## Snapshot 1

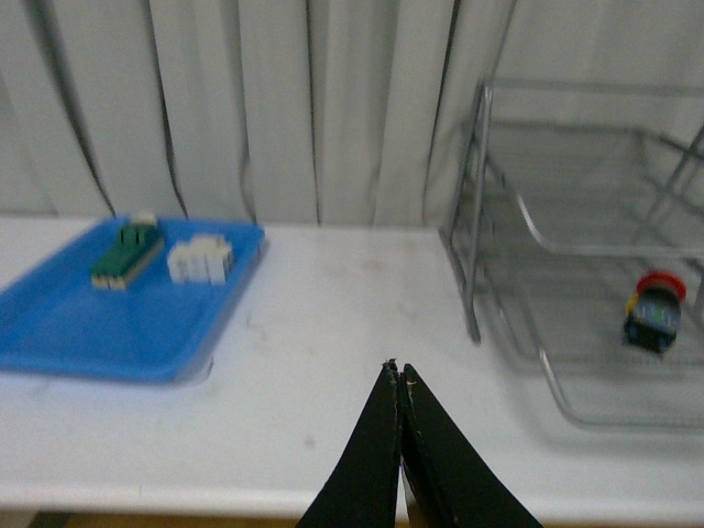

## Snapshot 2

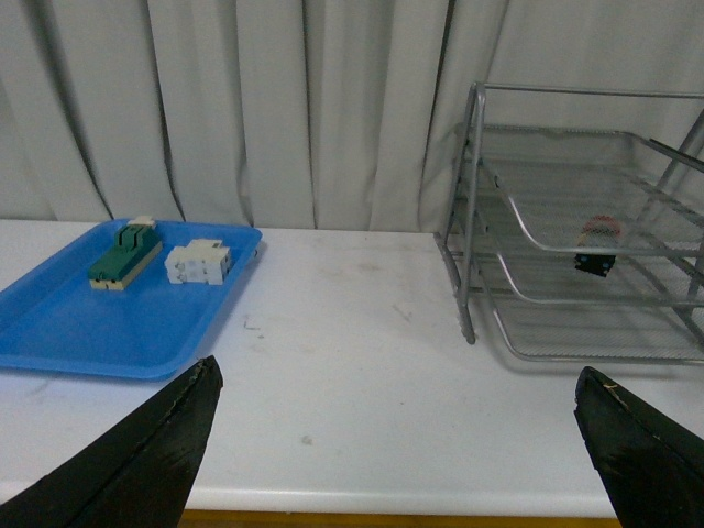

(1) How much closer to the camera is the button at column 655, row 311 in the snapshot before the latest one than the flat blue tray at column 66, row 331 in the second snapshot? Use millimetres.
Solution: 153 millimeters
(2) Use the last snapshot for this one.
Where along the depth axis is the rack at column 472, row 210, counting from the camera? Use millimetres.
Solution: 498 millimeters
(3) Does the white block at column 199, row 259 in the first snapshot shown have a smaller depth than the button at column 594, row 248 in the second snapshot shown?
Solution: nope
